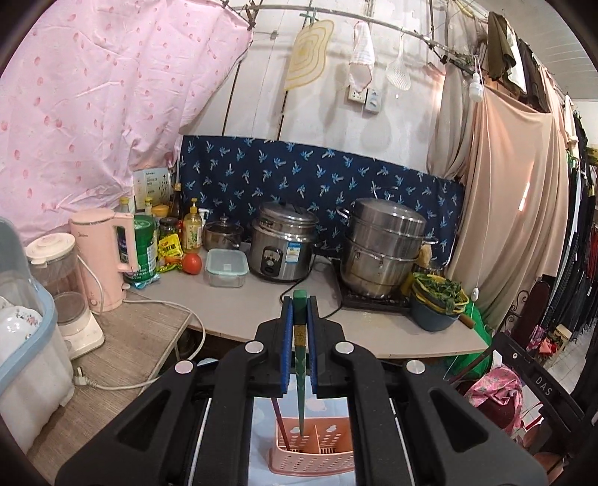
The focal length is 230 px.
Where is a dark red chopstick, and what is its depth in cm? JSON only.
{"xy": [280, 420], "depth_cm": 25.2}
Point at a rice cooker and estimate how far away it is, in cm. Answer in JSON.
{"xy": [281, 245], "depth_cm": 78.8}
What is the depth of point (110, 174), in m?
0.54
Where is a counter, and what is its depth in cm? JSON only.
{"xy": [261, 303], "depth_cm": 70.6}
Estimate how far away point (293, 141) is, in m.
1.05
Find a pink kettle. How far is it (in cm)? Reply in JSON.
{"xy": [105, 257], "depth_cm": 40.7}
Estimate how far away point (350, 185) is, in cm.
100.4
